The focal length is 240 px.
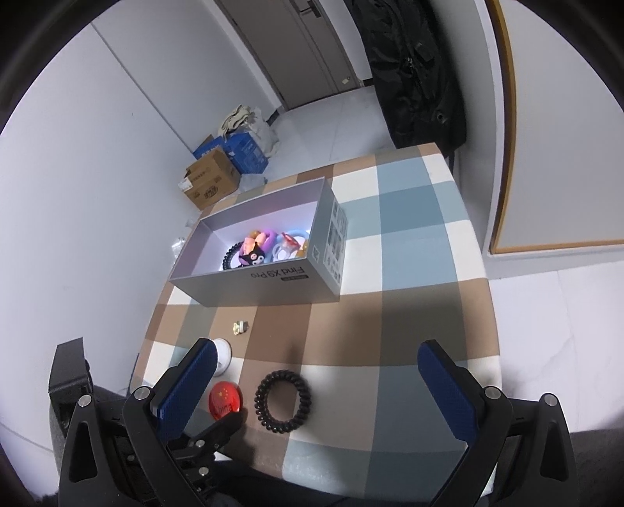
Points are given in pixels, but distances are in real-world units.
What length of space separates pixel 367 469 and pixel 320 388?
0.07 m

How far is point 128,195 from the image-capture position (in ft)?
2.71

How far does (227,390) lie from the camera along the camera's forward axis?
7.44 inches

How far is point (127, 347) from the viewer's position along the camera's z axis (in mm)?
781

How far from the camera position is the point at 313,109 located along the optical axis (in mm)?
1854

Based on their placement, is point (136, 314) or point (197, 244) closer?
point (197, 244)

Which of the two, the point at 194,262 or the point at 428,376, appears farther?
the point at 194,262

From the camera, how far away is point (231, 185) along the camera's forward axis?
1.11 meters

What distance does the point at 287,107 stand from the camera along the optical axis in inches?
83.80

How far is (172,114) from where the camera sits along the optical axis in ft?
3.31

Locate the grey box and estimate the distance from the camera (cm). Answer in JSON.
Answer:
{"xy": [257, 291], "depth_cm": 21.1}

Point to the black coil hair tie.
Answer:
(284,403)

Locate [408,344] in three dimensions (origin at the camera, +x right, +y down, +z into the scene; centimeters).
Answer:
(6.4, 5.3, 15.9)

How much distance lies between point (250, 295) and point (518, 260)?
60.8cm

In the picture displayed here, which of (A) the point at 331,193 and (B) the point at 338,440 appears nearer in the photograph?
(B) the point at 338,440

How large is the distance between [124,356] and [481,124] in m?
1.38

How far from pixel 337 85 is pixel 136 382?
8.561ft

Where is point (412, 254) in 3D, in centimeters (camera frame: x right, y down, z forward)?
(8.2, -1.5, 19.8)

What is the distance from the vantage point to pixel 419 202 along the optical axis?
22.7 cm
